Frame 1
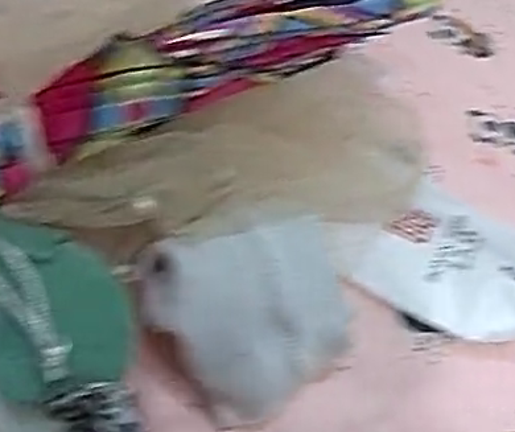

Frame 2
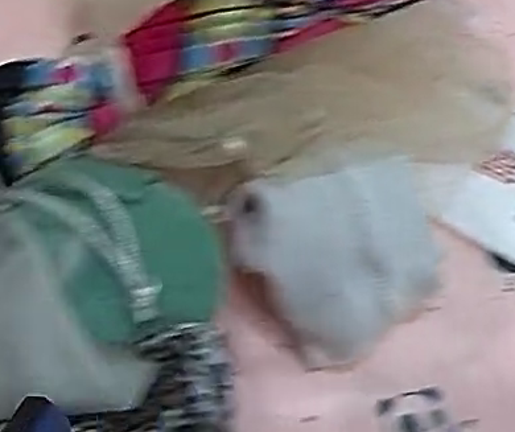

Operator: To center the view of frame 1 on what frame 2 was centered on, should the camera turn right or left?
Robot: Left
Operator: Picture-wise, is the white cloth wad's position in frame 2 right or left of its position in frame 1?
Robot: Right
